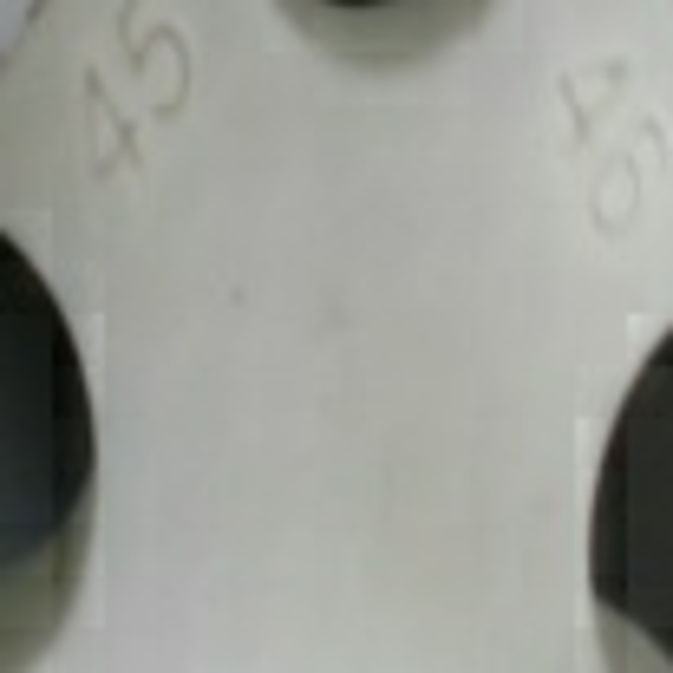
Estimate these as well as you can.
the point at (120, 160) observed depth = 0.07m.
distance from camera to the point at (441, 558) = 0.08m.
the point at (192, 434) distance to camera = 0.07m.
